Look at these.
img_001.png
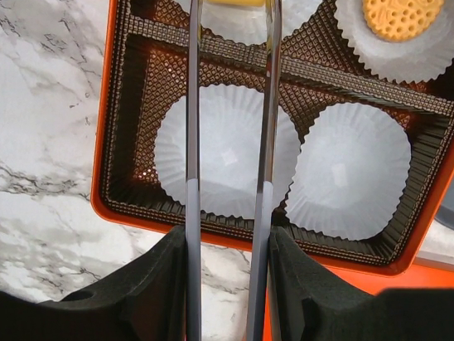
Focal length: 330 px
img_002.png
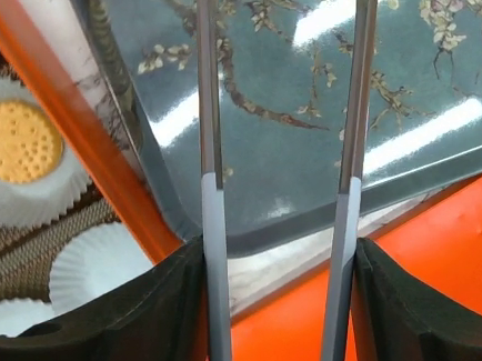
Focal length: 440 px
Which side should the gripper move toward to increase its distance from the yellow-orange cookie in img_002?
right

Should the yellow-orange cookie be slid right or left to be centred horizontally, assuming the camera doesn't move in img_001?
left

